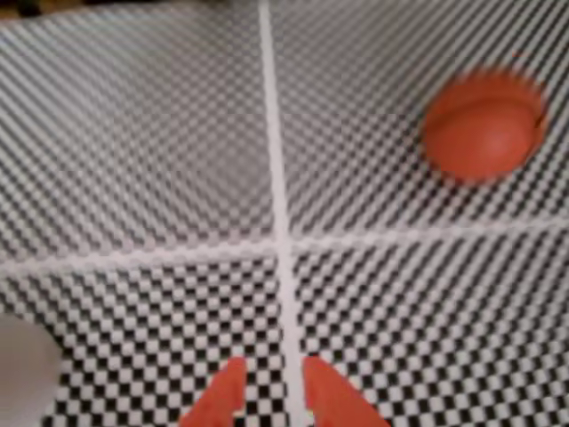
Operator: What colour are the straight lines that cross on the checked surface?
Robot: The crossing lines are white.
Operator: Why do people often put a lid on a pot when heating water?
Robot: A lid keeps the heat in, so the water boils sooner.
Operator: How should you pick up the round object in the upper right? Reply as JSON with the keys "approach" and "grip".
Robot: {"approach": "open the fingers wide and centre them over it slowly so it doesn't roll away", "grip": "close evenly on opposite sides with gentle pressure"}
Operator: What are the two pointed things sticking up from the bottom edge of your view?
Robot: The tips of my gripper's fingers.
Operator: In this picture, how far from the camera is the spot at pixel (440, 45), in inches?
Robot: 9.8 inches
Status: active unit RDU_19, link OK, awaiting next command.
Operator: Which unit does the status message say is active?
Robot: The active unit is RDU_19.
